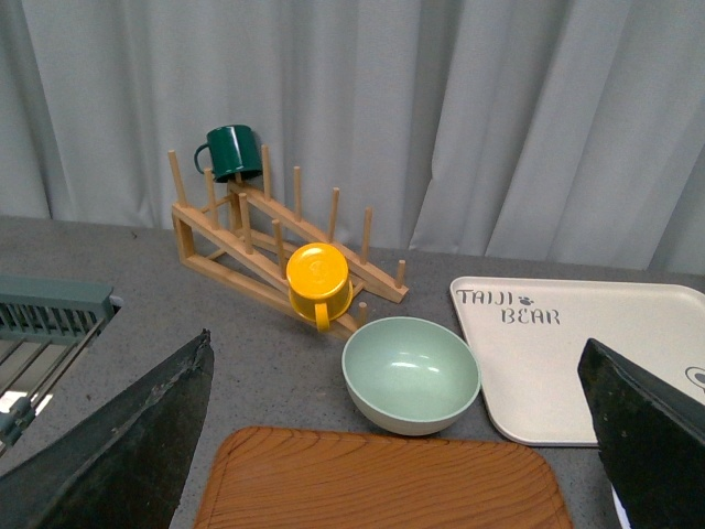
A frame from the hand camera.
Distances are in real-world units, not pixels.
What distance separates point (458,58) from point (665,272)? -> I get 503 millimeters.
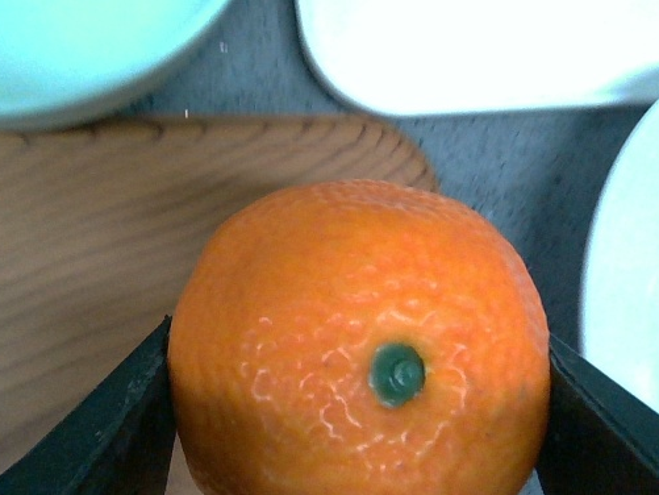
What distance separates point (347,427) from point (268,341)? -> I get 16 millimeters.
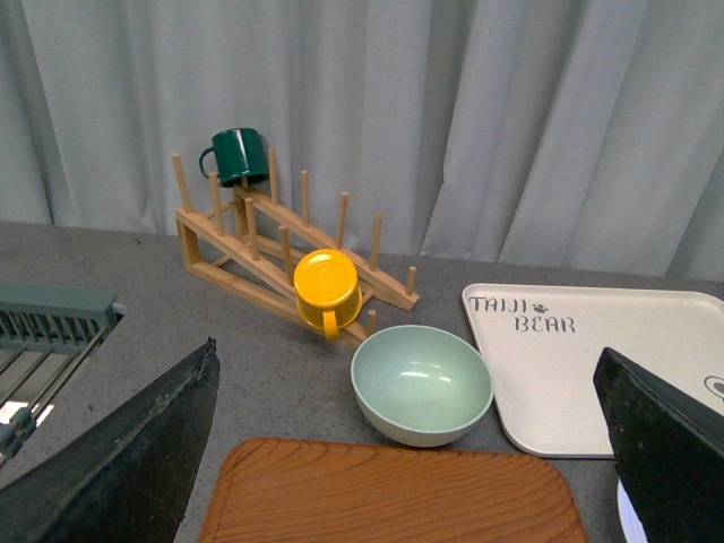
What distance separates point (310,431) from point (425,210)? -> I get 386 millimeters.
